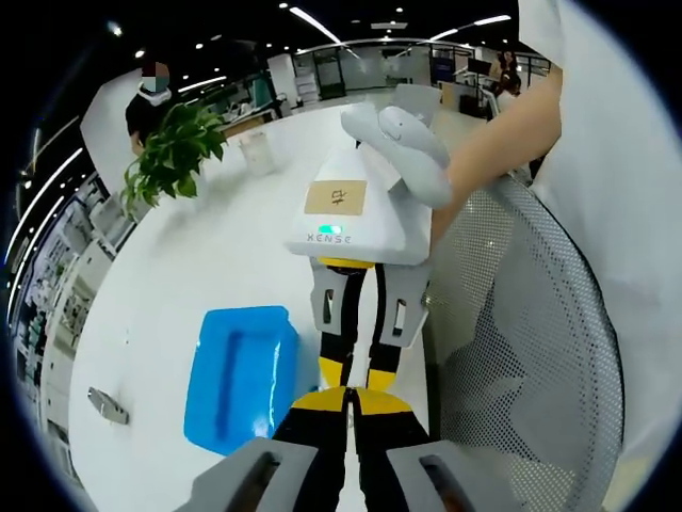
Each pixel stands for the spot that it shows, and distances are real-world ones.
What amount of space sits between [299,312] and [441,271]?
0.193 m

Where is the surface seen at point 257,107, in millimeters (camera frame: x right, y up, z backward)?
(-743, 1309, -1246)

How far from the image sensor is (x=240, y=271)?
35.0 cm

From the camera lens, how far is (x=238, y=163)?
0.734m

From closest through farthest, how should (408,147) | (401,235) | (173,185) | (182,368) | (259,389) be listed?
(408,147) < (401,235) < (259,389) < (182,368) < (173,185)

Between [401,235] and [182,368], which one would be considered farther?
[182,368]

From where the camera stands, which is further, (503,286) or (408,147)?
(503,286)

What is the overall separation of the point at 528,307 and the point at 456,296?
0.316 ft

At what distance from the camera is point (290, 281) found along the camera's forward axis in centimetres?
32.0

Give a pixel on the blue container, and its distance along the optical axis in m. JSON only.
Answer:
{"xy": [240, 373], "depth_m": 0.238}

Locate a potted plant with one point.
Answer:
[169,149]

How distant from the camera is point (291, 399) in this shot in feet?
0.689

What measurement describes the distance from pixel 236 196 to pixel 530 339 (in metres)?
0.681

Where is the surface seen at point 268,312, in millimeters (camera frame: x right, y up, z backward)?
(-94, -38, -232)

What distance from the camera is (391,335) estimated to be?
5.89 inches

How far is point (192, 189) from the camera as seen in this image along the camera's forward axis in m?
0.456

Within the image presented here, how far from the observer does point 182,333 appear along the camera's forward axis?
0.289 meters

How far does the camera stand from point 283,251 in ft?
1.186

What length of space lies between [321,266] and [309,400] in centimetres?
9.4
